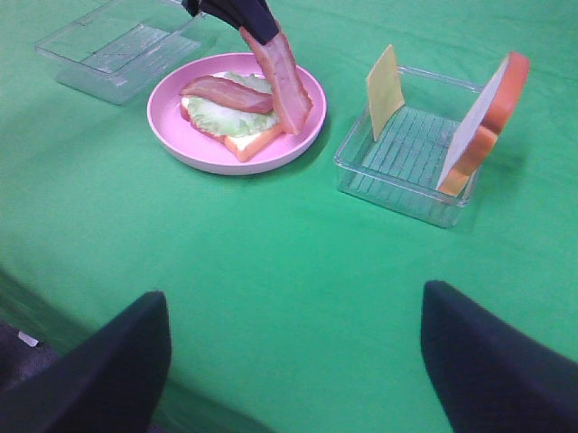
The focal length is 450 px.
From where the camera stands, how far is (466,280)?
0.41 m

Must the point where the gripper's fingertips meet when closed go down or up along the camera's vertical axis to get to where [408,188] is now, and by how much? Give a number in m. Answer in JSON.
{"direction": "up", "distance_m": 0.042}

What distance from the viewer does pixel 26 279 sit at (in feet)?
1.34

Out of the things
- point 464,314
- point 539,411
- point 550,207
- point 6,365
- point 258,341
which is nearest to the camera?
point 539,411

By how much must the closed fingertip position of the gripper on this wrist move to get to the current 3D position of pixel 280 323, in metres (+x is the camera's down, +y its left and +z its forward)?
(0.072, 0.007, 0.259)

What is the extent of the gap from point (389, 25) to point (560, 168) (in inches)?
13.42

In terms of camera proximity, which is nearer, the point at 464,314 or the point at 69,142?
the point at 464,314

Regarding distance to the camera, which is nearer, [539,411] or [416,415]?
[539,411]

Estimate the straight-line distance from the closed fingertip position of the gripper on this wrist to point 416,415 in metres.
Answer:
0.27

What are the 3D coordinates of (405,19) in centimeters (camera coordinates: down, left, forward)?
(-28.6, -18.5, 71.8)

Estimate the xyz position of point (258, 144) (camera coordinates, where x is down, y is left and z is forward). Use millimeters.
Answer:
(-62, 34, 504)

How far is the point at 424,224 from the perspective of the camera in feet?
1.48

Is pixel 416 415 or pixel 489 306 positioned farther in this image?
pixel 489 306

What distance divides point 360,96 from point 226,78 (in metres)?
0.17

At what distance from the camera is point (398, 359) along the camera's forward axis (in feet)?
1.18

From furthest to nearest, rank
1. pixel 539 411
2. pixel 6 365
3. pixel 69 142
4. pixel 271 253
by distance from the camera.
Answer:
1. pixel 6 365
2. pixel 69 142
3. pixel 271 253
4. pixel 539 411

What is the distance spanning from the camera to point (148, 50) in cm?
63.4

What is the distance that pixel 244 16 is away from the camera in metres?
0.42

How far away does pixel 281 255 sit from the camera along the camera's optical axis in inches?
16.64

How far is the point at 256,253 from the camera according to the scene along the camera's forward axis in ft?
1.39

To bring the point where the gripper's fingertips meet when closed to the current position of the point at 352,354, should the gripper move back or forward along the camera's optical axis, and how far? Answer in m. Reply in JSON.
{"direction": "forward", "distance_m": 0.241}

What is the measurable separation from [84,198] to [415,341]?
0.35 metres

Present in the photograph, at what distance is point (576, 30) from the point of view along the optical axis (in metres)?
0.70

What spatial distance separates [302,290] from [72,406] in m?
0.34

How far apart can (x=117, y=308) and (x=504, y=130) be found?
46.9cm

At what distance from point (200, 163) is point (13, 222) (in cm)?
18.8

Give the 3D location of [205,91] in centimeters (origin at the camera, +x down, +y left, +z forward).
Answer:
(-12.8, 9.8, 53.1)
